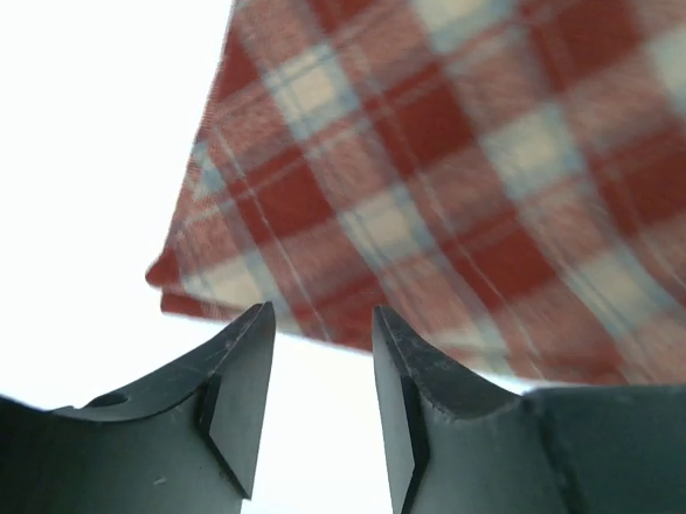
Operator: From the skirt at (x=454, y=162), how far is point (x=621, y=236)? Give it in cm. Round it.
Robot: roughly 10 cm
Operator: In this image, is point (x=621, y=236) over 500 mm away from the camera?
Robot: no
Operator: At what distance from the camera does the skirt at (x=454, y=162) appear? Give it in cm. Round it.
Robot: roughly 27 cm
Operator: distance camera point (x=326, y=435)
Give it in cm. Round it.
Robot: roughly 29 cm
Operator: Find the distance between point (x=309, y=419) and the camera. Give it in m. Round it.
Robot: roughly 0.29 m
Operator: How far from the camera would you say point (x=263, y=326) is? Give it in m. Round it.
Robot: roughly 0.14 m
